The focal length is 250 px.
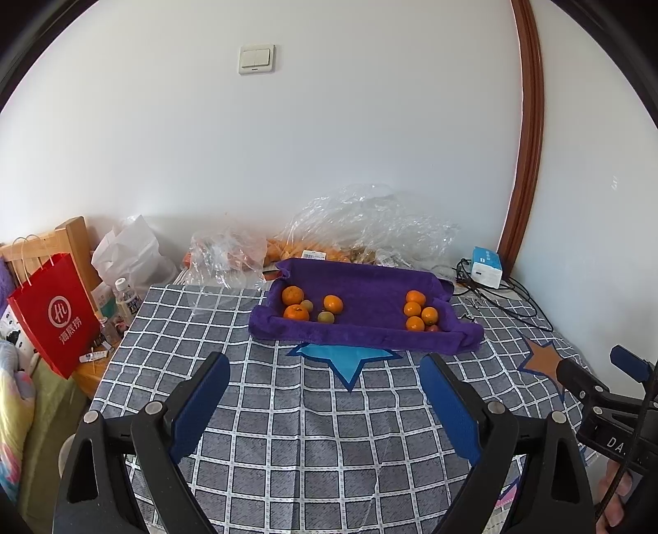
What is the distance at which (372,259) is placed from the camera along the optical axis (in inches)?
22.75

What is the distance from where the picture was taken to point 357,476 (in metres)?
0.216

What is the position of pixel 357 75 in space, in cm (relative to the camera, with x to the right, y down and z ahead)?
(7.8, -50.8, 45.0)

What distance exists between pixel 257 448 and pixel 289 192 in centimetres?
56.0

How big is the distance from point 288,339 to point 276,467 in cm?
20.6

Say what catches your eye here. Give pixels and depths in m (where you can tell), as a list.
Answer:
- blue star (344, 357): 0.373 m
- checked cloth (313, 431): 0.259 m
- red paper bag (54, 312)
- purple towel (366, 302): 0.484 m

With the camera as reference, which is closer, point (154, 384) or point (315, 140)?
point (154, 384)

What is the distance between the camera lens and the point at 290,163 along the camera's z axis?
0.568 meters

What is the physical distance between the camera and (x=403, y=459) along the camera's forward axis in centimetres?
23.4

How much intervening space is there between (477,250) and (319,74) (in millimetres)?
645

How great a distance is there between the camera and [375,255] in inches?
22.91

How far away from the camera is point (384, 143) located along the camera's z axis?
0.550 m

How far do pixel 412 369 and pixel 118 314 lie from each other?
792mm

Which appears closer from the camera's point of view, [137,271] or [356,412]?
[356,412]

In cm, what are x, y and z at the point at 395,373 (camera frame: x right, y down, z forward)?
(10.3, 13.0, 34.7)

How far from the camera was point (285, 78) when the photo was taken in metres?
0.448

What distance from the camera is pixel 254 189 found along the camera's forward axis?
596 mm

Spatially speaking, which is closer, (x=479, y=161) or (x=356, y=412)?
(x=356, y=412)
